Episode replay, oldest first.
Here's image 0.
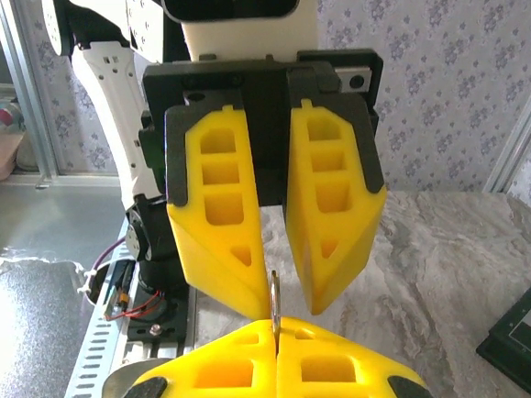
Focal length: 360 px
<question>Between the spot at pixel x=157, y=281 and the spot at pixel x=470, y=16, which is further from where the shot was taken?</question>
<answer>The spot at pixel x=470, y=16.</answer>
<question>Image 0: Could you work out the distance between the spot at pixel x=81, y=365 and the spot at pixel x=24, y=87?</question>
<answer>49.0 cm.</answer>
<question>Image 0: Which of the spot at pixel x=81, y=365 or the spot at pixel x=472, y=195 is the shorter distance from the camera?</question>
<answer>The spot at pixel x=81, y=365.</answer>
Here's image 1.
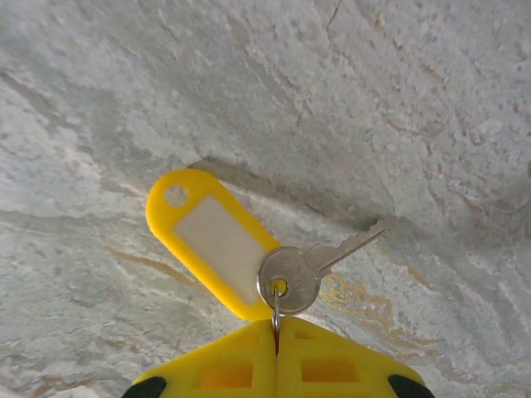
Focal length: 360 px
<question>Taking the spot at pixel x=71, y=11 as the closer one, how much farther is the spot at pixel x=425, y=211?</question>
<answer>2.1 cm.</answer>
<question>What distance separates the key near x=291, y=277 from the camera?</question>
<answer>10.4 cm.</answer>
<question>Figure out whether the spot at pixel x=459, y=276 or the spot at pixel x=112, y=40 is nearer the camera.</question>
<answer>The spot at pixel x=112, y=40.</answer>
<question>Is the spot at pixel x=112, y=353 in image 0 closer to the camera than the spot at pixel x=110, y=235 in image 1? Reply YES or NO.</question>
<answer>NO.</answer>
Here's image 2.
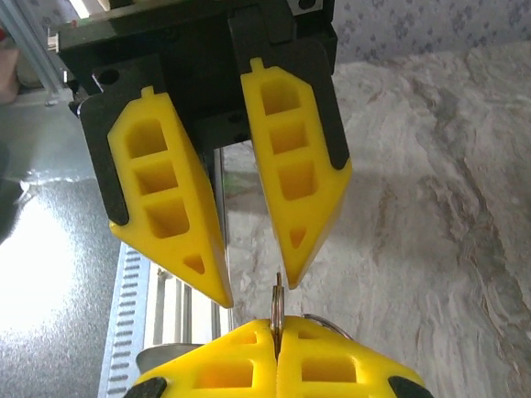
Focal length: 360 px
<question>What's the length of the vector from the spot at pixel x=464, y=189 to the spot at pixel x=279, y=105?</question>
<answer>42.8 cm.</answer>
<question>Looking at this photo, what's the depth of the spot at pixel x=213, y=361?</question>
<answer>7.1 cm.</answer>
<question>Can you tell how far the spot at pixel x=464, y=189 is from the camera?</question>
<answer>45.6 cm.</answer>
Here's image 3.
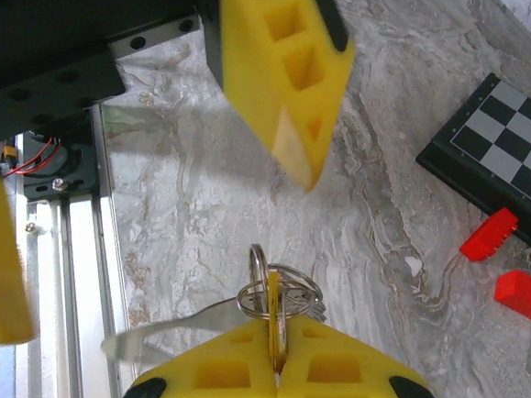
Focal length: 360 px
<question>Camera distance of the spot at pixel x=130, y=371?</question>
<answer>30.2 cm.</answer>
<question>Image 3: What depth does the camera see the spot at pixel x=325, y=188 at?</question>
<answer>41.5 cm.</answer>
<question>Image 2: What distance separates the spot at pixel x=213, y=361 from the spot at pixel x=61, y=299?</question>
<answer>40.4 cm.</answer>
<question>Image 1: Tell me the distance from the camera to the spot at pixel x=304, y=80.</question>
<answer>9.3 cm.</answer>
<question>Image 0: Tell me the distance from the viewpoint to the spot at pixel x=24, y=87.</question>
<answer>62.6 cm.</answer>
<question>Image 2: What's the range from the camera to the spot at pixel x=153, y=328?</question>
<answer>37.2 cm.</answer>
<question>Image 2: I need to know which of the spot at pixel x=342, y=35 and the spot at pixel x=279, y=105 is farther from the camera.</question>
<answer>The spot at pixel x=342, y=35.</answer>
